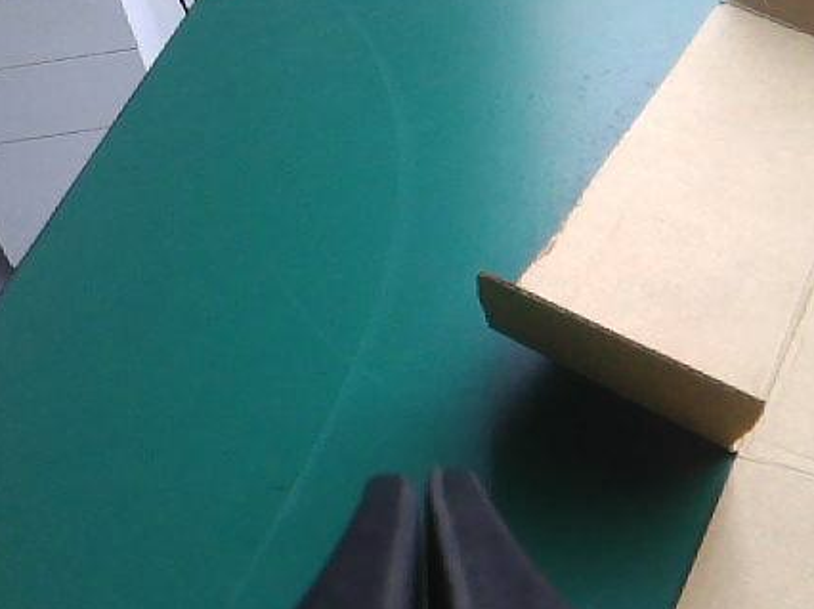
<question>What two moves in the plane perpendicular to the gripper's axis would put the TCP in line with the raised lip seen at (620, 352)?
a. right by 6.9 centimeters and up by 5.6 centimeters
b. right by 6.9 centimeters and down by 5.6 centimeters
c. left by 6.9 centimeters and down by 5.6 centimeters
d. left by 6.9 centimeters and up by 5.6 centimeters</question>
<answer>b</answer>
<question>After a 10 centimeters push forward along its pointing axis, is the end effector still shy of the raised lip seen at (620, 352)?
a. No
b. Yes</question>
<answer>b</answer>
